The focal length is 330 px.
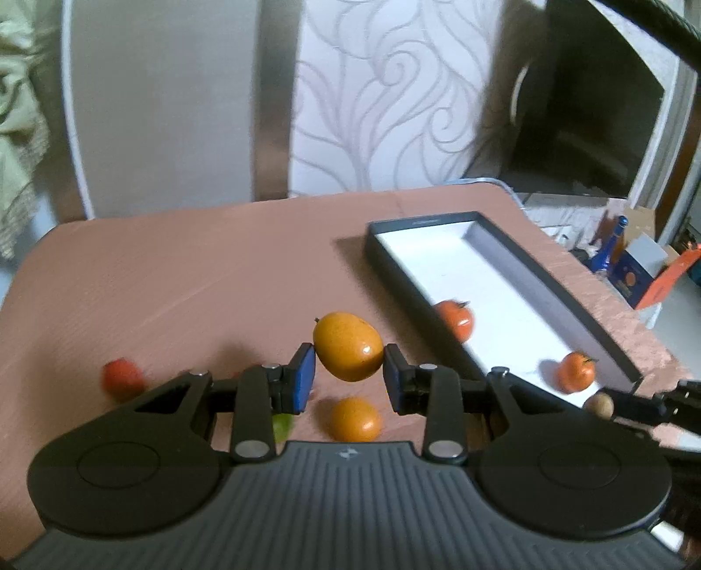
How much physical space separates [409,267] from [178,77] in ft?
1.278

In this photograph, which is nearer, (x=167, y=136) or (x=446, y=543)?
(x=446, y=543)

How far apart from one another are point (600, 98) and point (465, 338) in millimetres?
830

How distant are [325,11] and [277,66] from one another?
0.138 meters

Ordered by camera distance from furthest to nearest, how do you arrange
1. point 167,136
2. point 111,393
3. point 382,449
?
point 167,136, point 111,393, point 382,449

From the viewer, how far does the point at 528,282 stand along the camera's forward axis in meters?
0.349

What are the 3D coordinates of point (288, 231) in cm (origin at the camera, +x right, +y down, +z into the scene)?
(-7.6, -5.5, 39.4)

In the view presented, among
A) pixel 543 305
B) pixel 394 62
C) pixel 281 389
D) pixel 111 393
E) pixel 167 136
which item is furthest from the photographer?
pixel 394 62

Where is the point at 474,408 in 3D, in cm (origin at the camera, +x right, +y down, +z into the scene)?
(4.0, 4.3, 9.5)

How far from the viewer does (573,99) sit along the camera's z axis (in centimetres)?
54.9

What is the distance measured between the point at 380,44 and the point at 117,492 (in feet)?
1.962

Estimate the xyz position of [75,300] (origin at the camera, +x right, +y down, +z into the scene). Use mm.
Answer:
(-290, 25, 253)

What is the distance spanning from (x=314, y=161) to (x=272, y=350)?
1.300 ft

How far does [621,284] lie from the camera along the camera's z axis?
105.8 cm

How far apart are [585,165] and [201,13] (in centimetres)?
97.8

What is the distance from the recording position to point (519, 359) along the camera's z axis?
0.274 meters

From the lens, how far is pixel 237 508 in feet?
0.142

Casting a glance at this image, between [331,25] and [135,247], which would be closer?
[135,247]

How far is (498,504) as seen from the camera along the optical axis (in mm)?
43

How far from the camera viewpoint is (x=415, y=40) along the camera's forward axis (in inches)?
18.08

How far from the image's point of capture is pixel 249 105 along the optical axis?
1.303 feet

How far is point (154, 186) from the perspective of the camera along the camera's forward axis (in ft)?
1.355

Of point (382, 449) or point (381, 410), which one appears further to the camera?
point (381, 410)
